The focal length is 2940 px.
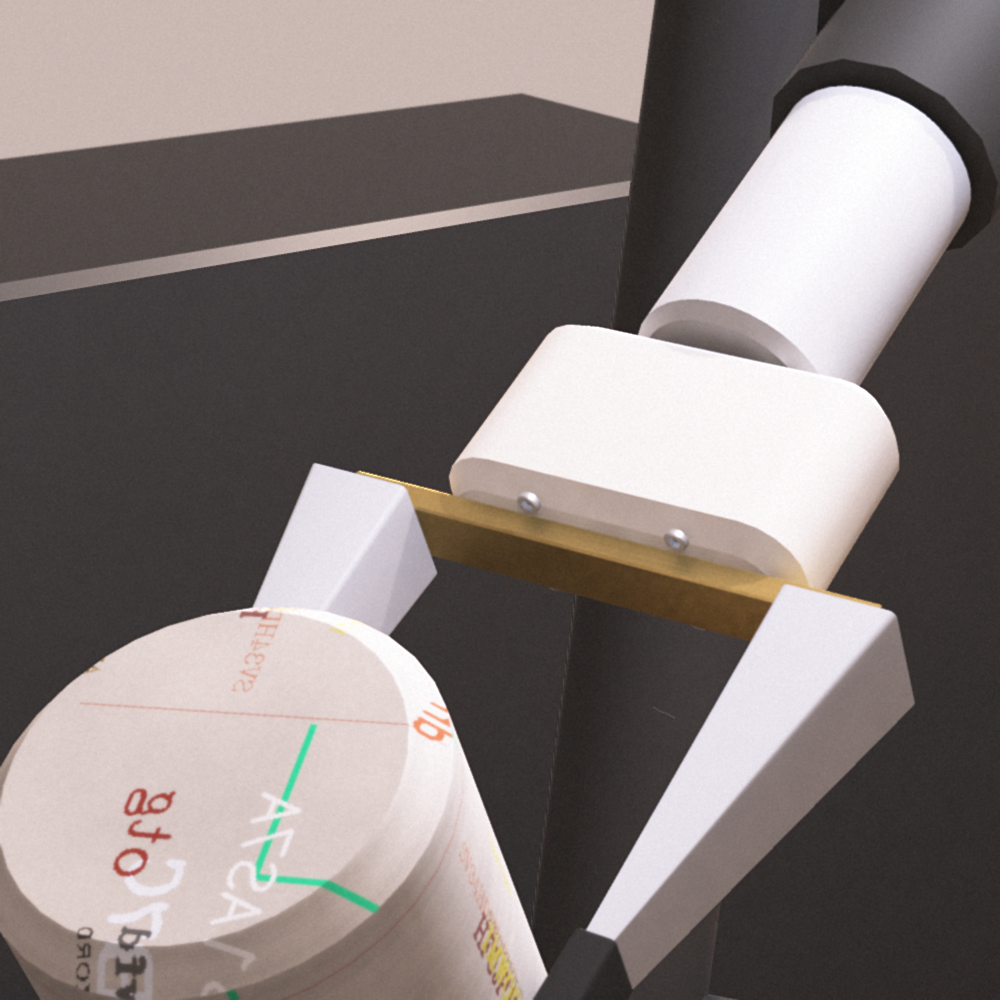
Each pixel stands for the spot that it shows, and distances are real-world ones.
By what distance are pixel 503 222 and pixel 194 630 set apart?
75.1 centimetres

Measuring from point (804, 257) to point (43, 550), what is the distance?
55.2 centimetres

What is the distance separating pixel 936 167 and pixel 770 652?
14.1 cm

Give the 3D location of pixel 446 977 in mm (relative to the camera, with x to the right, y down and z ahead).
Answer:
(-9, 78, 483)

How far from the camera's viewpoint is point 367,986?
46.9cm

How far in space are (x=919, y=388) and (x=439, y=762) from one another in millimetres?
1060

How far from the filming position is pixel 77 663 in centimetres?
113.4

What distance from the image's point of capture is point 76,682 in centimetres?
50.4

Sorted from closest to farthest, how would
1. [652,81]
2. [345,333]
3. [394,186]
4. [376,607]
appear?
1. [376,607]
2. [652,81]
3. [345,333]
4. [394,186]

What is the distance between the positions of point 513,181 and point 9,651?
16.995ft

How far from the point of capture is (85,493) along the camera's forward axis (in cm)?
111.3

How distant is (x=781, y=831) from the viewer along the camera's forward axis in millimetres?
544

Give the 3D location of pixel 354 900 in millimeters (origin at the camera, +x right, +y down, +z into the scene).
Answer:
(-23, 63, 461)

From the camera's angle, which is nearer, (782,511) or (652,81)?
(782,511)

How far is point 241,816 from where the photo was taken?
474 mm

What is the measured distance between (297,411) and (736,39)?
15.10 inches

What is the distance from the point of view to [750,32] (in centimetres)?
84.3

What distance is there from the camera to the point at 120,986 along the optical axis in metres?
0.46

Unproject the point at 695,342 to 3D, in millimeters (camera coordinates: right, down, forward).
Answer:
(41, -33, 611)

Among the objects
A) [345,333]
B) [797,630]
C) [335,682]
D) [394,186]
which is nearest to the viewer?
[335,682]

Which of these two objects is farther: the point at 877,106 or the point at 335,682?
the point at 877,106

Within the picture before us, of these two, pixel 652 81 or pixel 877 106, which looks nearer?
pixel 877 106

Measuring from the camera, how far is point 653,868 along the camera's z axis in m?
0.52
